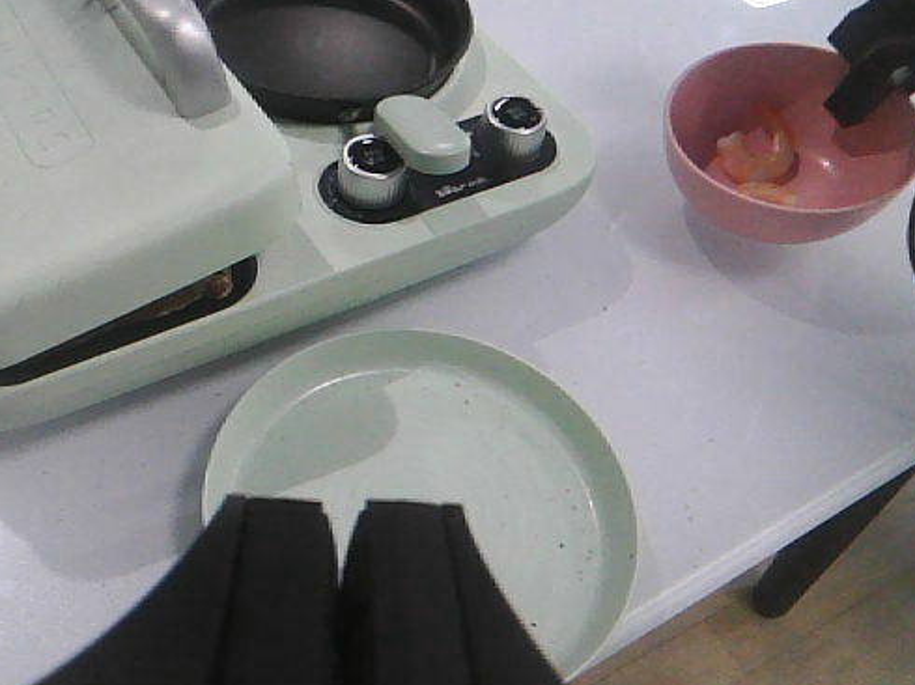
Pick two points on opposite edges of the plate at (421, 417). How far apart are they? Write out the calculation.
True span ≈ 18.3 cm
Edge pixels: (249, 390), (636, 558)
Apparent span = sqrt((636 - 249)^2 + (558 - 390)^2) = 422 px
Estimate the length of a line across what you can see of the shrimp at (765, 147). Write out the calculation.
True span ≈ 4.7 cm
Edge pixels: (728, 176), (788, 131)
Apparent span = sqrt((788 - 728)^2 + (176 - 131)^2) = 75 px
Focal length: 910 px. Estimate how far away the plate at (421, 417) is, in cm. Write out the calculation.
Distance from the camera = focal length * true span / apparent span = 910 * 18.3 / 422 = 39.5 cm
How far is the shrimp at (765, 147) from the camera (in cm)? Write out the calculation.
Distance from the camera = focal length * true span / apparent span = 910 * 4.7 / 75 = 57.0 cm
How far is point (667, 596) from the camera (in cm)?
39.5
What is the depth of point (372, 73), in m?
0.518
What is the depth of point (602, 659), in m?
0.375
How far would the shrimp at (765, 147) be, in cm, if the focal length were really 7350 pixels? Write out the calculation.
Distance from the camera = focal length * true span / apparent span = 7350 * 4.7 / 75 = 460.6 cm
